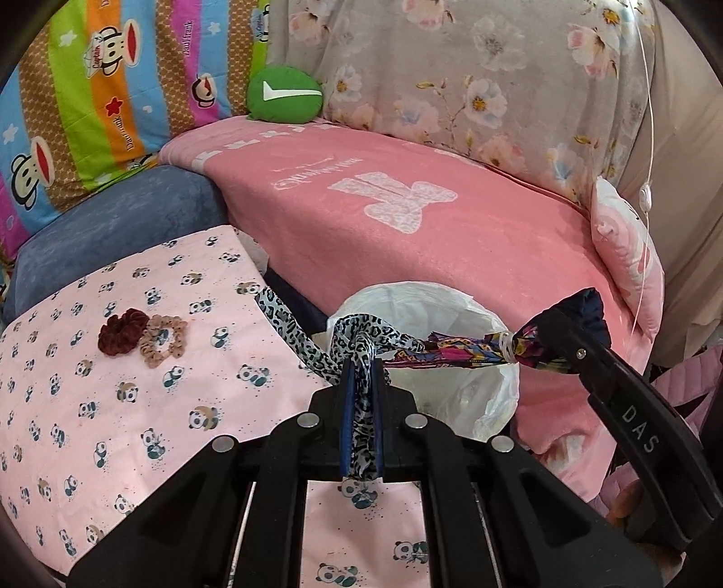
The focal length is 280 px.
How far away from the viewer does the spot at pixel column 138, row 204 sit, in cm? 56.5cm
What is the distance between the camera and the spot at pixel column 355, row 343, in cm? 14.3cm
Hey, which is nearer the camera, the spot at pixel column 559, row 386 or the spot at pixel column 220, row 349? the spot at pixel column 220, row 349
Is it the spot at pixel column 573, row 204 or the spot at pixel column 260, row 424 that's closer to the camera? the spot at pixel column 260, row 424
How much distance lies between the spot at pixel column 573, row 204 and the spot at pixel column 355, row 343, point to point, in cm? 100.9cm
